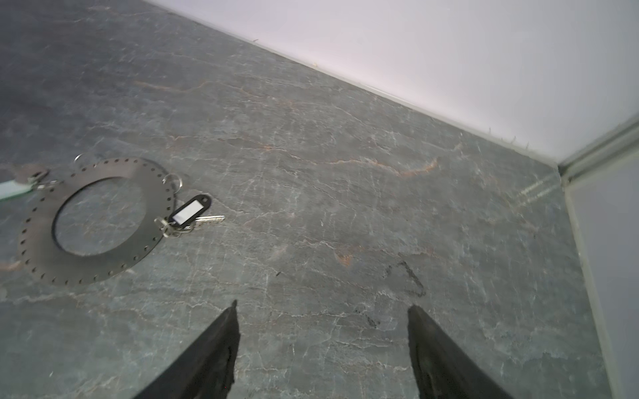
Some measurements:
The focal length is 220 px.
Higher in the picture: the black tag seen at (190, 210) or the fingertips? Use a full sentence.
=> In the picture, the black tag seen at (190, 210) appears higher than the fingertips.
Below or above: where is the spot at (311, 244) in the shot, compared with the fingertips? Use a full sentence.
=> In the shot, the spot at (311, 244) is above the fingertips.
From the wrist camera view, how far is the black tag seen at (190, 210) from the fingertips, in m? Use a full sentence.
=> From the end effector fingertips to the black tag seen at (190, 210) it is 0.227 m.
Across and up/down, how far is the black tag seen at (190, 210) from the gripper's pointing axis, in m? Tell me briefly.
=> Shift 0.155 m to the left and 0.044 m down.
